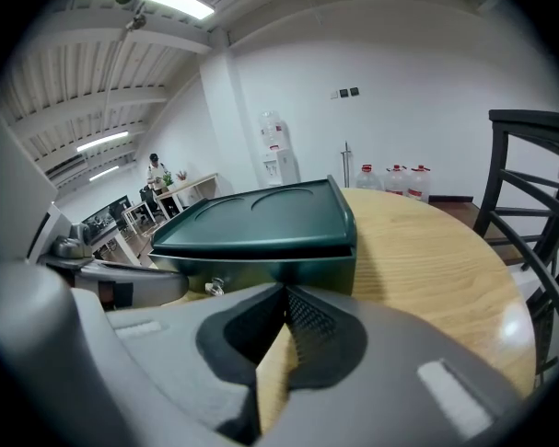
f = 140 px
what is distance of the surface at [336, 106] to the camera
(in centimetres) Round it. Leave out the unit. 115
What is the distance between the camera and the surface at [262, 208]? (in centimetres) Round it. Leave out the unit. 15
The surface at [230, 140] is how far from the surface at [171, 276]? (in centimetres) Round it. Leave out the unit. 200
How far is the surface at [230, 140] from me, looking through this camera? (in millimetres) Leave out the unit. 1648
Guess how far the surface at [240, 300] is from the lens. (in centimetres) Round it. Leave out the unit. 8
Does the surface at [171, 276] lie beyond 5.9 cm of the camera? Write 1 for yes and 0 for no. 1
